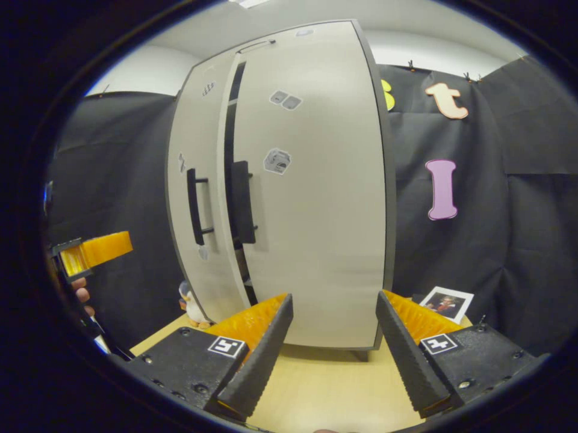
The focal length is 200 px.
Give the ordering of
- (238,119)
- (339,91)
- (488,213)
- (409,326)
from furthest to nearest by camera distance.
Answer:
(488,213), (238,119), (339,91), (409,326)

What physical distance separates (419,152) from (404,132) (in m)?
0.11

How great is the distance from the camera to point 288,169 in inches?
10.89

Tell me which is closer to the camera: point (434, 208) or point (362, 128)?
point (362, 128)

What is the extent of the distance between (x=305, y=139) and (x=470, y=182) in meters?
0.74

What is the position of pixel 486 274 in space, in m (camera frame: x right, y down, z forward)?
(0.898, 0.315, 0.498)

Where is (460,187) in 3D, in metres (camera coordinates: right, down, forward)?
(0.664, -0.142, 0.531)

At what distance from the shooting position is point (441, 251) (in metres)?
0.60

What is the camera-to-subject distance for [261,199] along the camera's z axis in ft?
0.99

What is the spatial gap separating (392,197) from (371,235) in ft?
0.22

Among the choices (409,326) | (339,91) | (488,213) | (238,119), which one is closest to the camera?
(409,326)

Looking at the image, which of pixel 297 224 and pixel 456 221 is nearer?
pixel 297 224

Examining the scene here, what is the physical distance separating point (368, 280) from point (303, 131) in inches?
10.82

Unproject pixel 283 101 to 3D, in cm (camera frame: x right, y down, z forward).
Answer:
(-2.0, -20.7, 25.7)

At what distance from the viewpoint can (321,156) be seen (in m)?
0.26

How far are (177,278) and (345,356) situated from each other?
2.677 ft

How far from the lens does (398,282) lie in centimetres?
69.7

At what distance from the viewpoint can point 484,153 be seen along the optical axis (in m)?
0.44

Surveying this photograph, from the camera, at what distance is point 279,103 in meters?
0.26

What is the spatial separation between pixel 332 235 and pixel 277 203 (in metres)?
0.10

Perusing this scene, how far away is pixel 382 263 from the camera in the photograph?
0.25 metres

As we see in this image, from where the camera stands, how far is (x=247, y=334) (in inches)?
3.46
